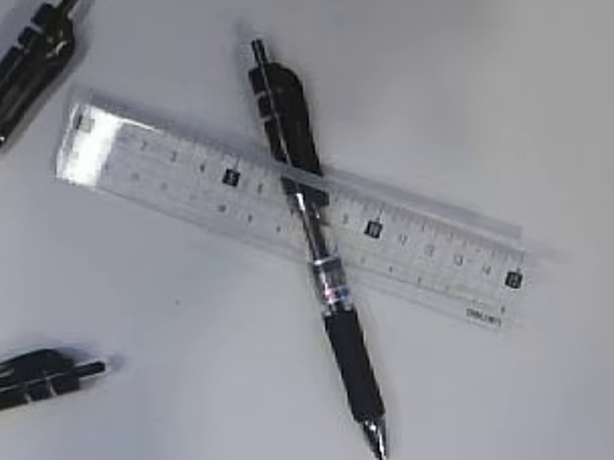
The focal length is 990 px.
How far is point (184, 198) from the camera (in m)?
0.331
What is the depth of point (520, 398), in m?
0.354
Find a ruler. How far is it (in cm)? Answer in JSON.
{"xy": [457, 263], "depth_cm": 33.4}
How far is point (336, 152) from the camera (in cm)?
33.9
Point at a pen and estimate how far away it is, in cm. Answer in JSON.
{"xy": [43, 47], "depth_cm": 31.4}
